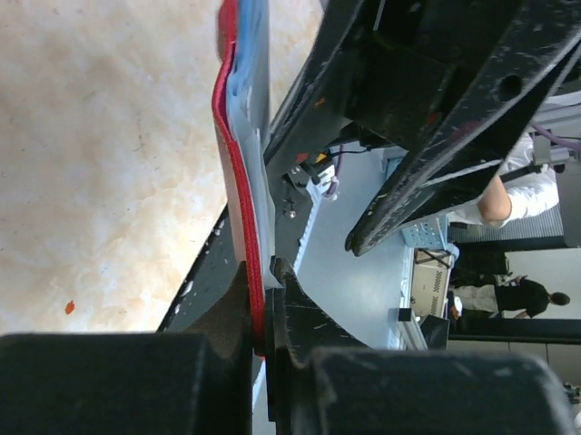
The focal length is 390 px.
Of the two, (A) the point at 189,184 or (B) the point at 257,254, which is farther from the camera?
(A) the point at 189,184

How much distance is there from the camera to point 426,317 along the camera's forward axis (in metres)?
2.833

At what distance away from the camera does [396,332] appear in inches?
30.30

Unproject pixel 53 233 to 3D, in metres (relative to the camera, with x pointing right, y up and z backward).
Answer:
(-0.129, -0.009, -0.203)

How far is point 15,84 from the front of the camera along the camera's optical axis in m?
0.194

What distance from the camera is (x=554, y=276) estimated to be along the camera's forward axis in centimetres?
402.1

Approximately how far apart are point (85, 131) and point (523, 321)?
4.488m

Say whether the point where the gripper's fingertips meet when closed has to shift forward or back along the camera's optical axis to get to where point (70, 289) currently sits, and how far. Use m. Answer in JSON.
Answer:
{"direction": "forward", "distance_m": 0.060}

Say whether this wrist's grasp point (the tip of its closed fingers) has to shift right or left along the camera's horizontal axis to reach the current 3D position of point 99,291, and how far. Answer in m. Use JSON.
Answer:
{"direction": "left", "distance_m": 0.104}

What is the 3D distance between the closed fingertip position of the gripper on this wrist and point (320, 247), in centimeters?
35.7

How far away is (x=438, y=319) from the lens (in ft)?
9.302

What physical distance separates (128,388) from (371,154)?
76.9cm

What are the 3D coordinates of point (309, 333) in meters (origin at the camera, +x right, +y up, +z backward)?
(0.004, -0.025, -0.083)

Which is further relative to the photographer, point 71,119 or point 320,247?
point 320,247

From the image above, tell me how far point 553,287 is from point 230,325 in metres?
4.740

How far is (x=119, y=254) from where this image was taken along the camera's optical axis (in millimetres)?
240

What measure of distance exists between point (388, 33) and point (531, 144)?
0.936 metres

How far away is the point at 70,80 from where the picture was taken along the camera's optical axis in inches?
8.74

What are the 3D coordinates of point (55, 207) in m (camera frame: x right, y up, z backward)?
(-0.129, 0.005, -0.206)

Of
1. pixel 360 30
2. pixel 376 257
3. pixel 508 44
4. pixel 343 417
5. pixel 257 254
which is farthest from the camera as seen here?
pixel 376 257

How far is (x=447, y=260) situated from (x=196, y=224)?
9.676ft

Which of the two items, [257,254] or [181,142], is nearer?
[257,254]

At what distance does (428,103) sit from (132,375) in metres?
0.188

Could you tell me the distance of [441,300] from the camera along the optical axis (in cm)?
292.9

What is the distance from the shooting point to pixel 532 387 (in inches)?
1.30

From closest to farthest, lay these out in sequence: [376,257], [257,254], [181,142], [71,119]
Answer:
[257,254] → [71,119] → [181,142] → [376,257]

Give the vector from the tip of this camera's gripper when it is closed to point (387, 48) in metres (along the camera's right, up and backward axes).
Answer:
(0.055, 0.100, -0.040)
